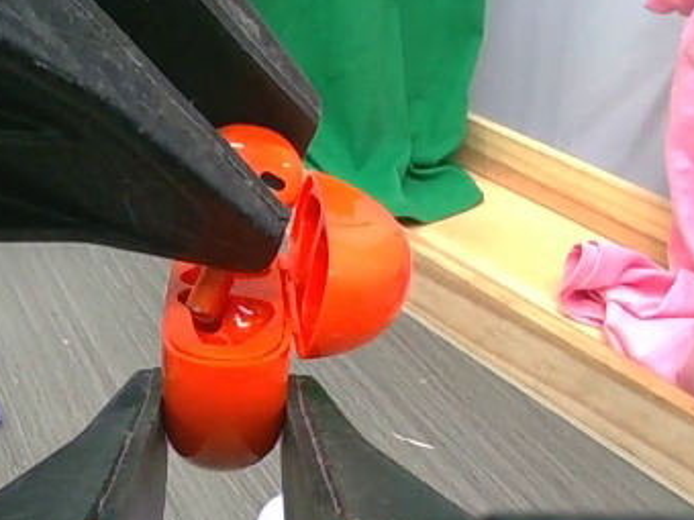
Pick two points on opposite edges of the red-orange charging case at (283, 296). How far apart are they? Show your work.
Actual size ≈ 5.0 cm
Opposite edges: (219, 468), (329, 176)
Size in the image = √((329 − 219)² + (468 − 176)²) = 312 px
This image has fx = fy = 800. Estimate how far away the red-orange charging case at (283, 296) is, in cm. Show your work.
Depth = focal length × actual size ÷ size in the image = 800 × 5.0 ÷ 312 = 12.8 cm
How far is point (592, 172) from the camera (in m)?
0.65
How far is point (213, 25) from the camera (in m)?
0.11
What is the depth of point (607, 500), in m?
0.43
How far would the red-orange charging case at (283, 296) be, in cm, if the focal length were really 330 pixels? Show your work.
Depth = focal length × actual size ÷ size in the image = 330 × 5.0 ÷ 312 = 5.3 cm
